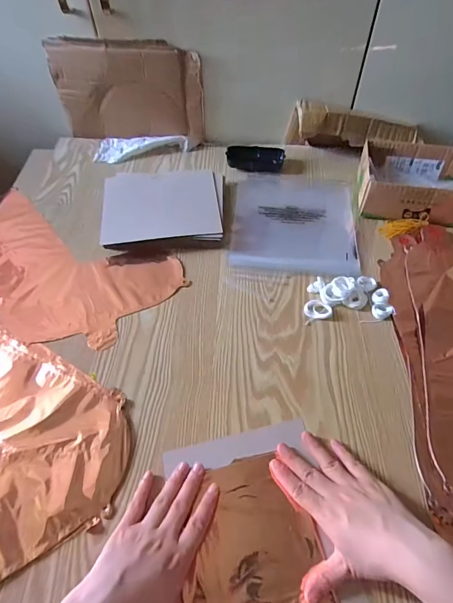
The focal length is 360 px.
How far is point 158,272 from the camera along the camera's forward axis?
1.858 ft

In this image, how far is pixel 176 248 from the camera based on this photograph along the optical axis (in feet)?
1.956

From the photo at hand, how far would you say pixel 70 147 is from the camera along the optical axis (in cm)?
78.3

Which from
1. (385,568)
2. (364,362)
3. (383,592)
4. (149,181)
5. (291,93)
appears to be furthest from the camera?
(291,93)

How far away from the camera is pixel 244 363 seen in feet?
1.550

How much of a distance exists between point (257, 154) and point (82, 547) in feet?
2.248

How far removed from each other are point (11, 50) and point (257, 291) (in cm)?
91.1

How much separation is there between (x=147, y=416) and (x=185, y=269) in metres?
0.233

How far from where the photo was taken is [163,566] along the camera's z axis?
0.321 meters

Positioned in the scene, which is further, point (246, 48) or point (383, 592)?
point (246, 48)

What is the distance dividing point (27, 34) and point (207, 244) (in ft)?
2.576

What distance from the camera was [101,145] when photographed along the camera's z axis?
30.54 inches

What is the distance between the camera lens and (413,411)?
1.409ft

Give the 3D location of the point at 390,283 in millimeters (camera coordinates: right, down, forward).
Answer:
(244, -27, 544)

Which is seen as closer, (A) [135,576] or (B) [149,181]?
(A) [135,576]

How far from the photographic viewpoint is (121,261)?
0.585 m

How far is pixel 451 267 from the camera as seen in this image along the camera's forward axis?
1.696 ft

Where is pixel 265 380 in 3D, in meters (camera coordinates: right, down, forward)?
(0.049, 0.100, 0.458)

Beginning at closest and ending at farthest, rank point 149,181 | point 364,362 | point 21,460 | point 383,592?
point 383,592 → point 21,460 → point 364,362 → point 149,181

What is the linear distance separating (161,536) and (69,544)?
0.097m

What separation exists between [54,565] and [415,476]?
375 millimetres

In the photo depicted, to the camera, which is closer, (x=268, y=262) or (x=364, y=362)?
(x=364, y=362)

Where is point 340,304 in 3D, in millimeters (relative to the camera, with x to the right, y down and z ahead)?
(163, 5, 522)
